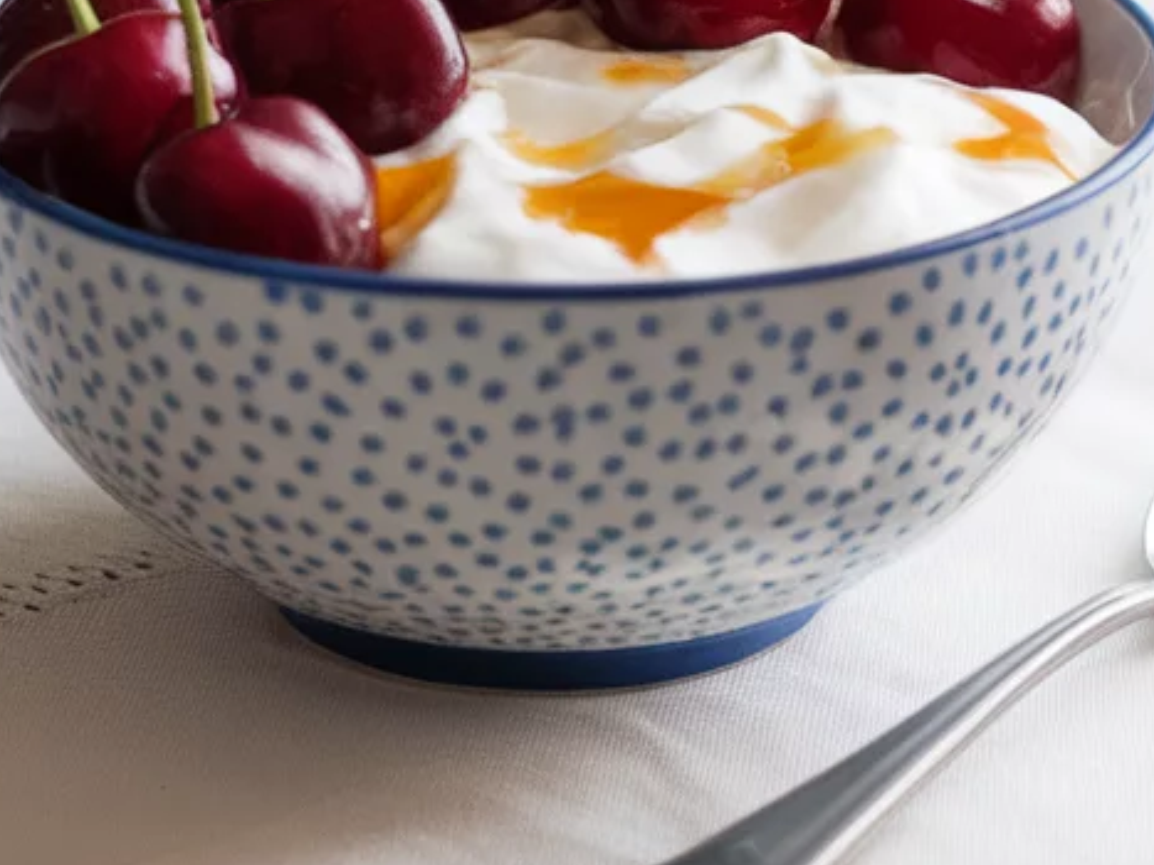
Question: For this image, determine the depth of the bowl rim at pixel (x=599, y=292).
Answer: about 51.9 cm

Question: What's the real length of the bowl foot, longest dimension?
Answer: about 5.5 cm

Question: Tell me the distance between the bowl rim at pixel (x=599, y=292) and the blue and white polka dot bowl at pixel (x=559, y=399).
Answer: about 1.3 cm

Question: Give me the direct distance from the dark red cherry at pixel (x=354, y=45) to the bowl foot at pixel (x=547, y=666).
Answer: about 7.2 cm

